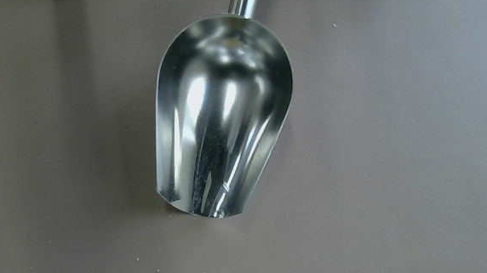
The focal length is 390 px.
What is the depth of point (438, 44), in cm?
31.8
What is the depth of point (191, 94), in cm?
28.8
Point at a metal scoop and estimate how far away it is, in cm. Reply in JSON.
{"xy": [226, 82], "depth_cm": 29.1}
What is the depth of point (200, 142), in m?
0.293
